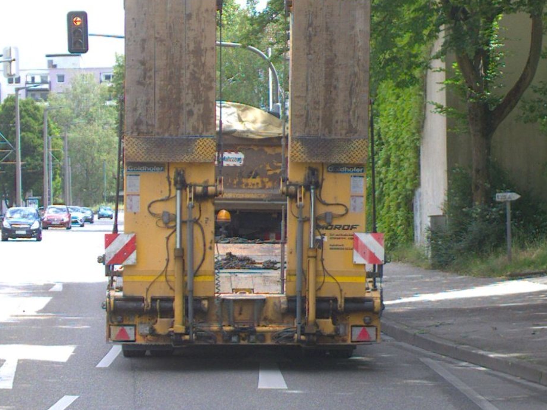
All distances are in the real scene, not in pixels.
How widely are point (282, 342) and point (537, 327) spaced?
6025 millimetres

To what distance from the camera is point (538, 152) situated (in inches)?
1640

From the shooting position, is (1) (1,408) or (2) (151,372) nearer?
(1) (1,408)

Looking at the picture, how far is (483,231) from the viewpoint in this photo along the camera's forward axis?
40.6 meters

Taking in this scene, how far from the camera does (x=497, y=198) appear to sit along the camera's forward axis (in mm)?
40342

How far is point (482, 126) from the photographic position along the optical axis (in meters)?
41.4

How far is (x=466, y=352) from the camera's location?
20934 millimetres

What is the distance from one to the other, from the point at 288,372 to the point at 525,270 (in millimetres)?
17326

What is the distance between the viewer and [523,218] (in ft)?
131

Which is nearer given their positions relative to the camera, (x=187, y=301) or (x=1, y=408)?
(x=1, y=408)

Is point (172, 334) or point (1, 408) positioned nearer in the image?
point (1, 408)

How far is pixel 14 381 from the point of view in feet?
59.2

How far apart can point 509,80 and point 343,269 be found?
931 inches

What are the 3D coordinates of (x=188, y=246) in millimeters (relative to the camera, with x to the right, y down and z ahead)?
(-760, 366, 18235)

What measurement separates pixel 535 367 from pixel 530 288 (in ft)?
45.4

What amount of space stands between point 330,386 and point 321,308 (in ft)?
2.41

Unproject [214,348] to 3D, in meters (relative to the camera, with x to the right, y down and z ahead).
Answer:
(-0.53, 1.29, 18.39)

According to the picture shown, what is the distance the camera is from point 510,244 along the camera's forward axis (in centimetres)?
3940

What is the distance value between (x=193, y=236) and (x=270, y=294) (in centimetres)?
99

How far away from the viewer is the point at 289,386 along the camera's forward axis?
1778cm

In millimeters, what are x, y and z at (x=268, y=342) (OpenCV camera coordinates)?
(-45, 1229, 18426)
